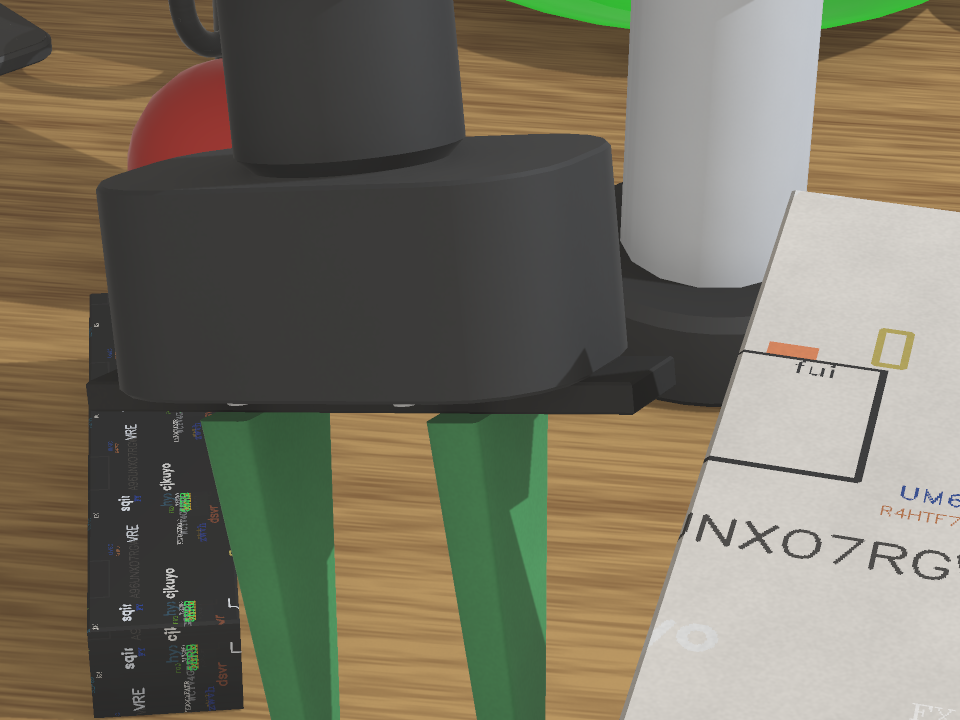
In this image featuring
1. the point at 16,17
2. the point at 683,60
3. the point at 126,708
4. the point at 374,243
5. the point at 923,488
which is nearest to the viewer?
the point at 923,488

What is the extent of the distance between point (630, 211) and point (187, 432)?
0.173 meters

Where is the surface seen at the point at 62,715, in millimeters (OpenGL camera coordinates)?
(-118, -100, -796)

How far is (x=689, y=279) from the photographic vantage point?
92.5 centimetres

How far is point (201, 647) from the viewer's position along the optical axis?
78.4 cm

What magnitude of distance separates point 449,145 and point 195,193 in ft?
0.155

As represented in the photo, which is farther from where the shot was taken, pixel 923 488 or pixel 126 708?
pixel 126 708

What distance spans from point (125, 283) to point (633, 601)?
1.154 ft

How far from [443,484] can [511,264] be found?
47 millimetres

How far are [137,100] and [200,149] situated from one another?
0.168 m

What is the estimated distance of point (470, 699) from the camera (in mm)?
804

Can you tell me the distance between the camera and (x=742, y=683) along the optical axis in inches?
14.99

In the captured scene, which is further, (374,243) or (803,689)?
(374,243)

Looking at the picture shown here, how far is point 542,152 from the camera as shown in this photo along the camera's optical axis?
514 millimetres

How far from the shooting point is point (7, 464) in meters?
0.897

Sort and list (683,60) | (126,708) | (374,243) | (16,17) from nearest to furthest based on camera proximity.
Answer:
(374,243) < (126,708) < (683,60) < (16,17)

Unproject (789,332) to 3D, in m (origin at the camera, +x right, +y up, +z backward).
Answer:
(0.050, 0.004, -0.454)

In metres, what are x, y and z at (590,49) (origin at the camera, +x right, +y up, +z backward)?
(0.045, 0.126, -1.143)

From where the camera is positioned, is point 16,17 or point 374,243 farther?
point 16,17

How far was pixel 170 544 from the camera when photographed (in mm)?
809

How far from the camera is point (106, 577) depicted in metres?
0.796

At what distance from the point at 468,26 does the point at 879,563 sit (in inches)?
30.56

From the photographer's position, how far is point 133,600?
787 mm
